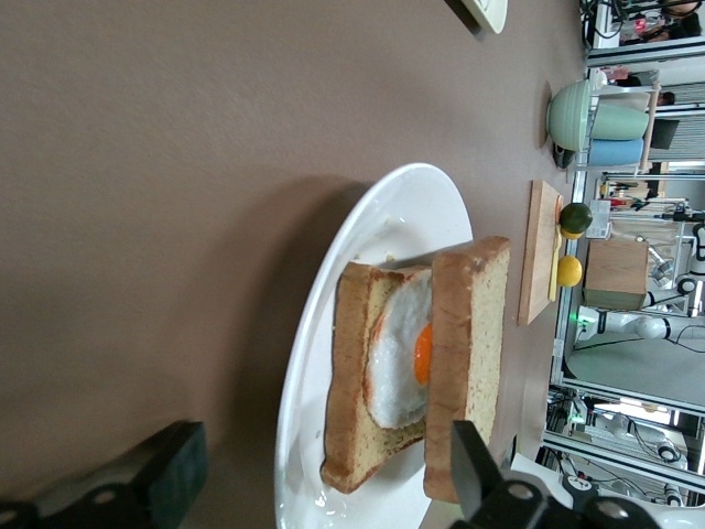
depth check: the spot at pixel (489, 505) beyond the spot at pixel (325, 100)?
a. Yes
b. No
b. No
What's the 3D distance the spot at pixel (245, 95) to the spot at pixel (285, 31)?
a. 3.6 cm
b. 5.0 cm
a. 3.6 cm
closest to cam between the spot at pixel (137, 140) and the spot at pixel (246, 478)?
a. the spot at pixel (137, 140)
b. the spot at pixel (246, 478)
a. the spot at pixel (137, 140)
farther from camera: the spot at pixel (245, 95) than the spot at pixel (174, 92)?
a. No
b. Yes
b. Yes
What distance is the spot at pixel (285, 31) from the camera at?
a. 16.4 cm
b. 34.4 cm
a. 16.4 cm
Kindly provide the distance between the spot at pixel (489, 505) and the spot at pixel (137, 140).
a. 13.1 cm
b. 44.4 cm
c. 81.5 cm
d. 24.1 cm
a. 13.1 cm
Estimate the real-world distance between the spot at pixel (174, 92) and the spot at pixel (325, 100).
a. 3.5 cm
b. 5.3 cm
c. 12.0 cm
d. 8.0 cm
d. 8.0 cm
